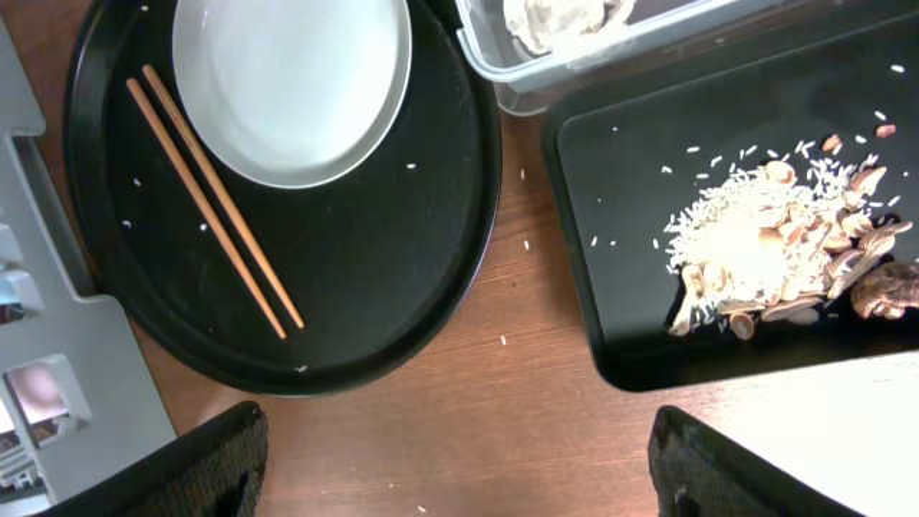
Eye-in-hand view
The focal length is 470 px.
To reach the black tray at column 375, row 239, the hand has to go left.
In the gripper's forward direction, the gap from the tips to the black tray at column 375, row 239 measures 0.252m.
